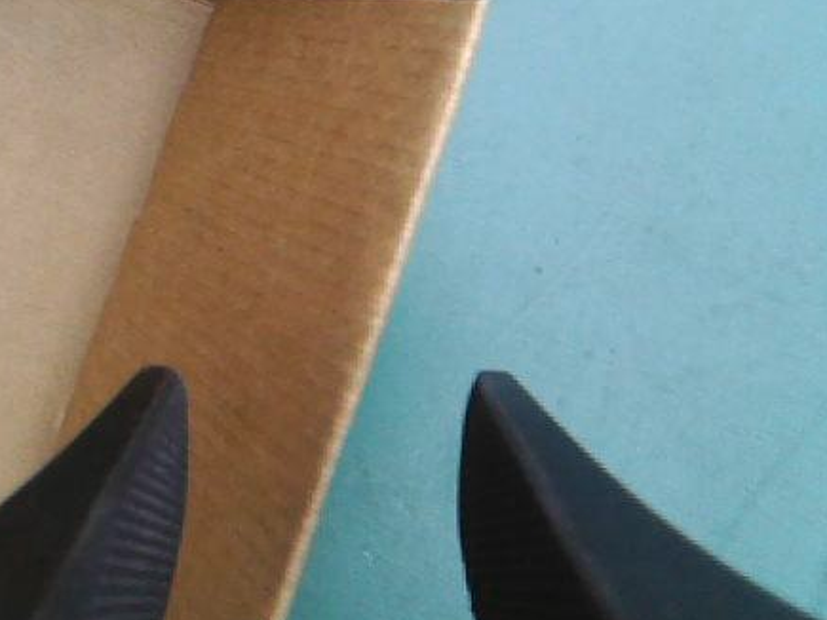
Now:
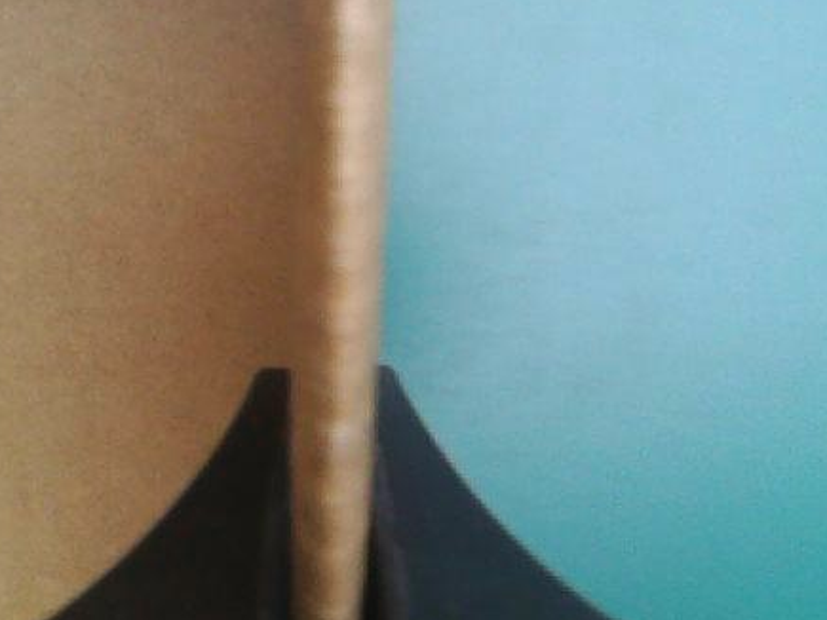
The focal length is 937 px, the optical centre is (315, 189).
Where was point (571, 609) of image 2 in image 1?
on the gripper
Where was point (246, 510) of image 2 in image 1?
on the gripper
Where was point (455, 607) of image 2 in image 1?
on the gripper
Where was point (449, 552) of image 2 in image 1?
on the gripper
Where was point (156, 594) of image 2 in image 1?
on the gripper
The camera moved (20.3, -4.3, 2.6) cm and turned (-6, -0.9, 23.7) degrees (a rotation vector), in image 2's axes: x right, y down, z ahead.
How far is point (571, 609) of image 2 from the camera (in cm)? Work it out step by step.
In image 1: it moves with the camera, so can't triangulate
Depth by eye ~ 7.0 cm
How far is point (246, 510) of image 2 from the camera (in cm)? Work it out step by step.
In image 1: it moves with the camera, so can't triangulate
Depth by eye ~ 8.4 cm
